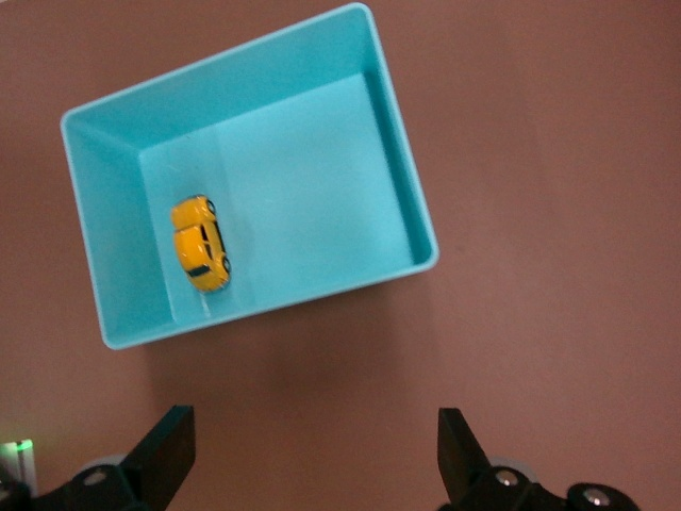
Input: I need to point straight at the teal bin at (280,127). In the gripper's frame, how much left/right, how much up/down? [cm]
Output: 6.1 centimetres left, 18.4 centimetres up
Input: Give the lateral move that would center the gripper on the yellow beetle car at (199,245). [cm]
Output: 14.2 centimetres left
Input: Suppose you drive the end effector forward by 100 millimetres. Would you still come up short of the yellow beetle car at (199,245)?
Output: yep
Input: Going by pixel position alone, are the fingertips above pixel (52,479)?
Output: yep
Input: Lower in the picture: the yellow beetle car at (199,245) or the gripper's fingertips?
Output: the gripper's fingertips
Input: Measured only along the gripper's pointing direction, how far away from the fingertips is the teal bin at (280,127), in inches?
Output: 12.3 inches
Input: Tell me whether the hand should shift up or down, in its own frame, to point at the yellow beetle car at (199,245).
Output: up
